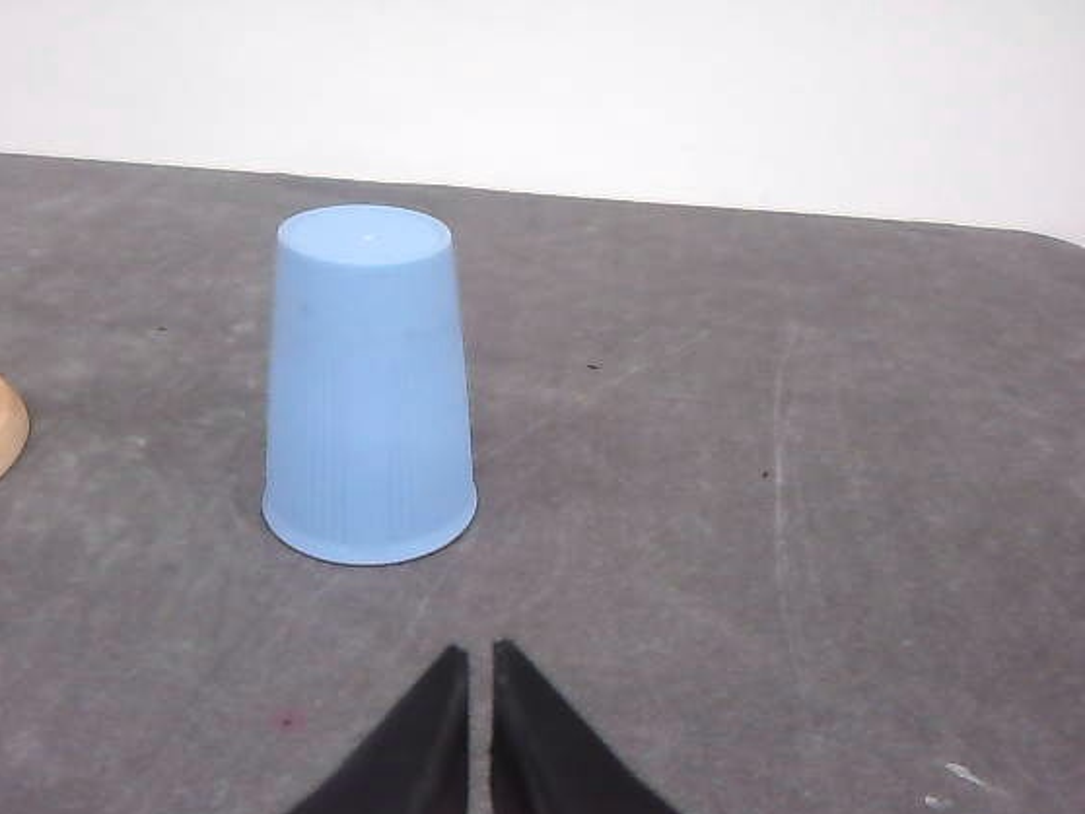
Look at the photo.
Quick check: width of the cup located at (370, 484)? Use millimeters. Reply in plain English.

The width across the cup located at (370, 484) works out to 68 mm.

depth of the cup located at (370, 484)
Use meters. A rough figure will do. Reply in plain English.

The estimated depth of the cup located at (370, 484) from the camera is 0.30 m.

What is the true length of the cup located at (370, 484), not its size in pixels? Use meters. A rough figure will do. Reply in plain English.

In real life, the cup located at (370, 484) is about 0.12 m long.

